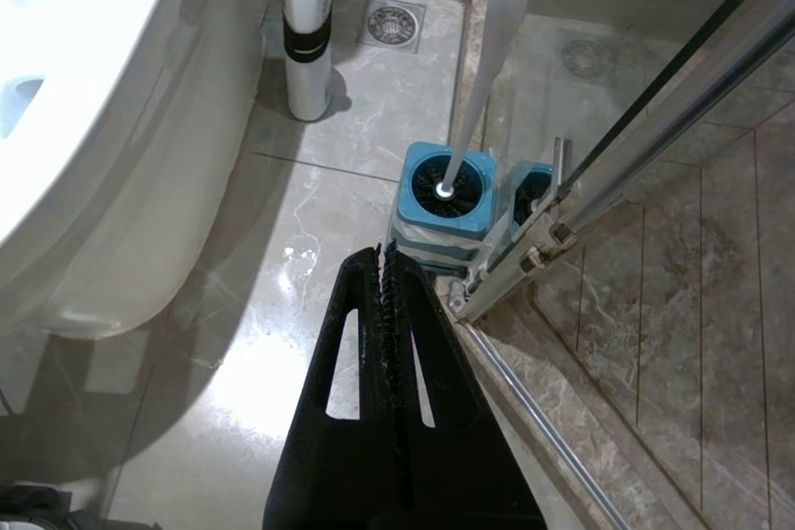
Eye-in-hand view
teleop here, will the floor drain at [585, 55] fit between the pads at 4 centimetres open? True or false?

False.

Give me the range from the camera to the floor drain at [585, 55]. A rough figure will do.

82 centimetres.

Tell me how far into the scene the white black-banded cylinder sits, measured from the camera. A rough figure will do.

75 centimetres.

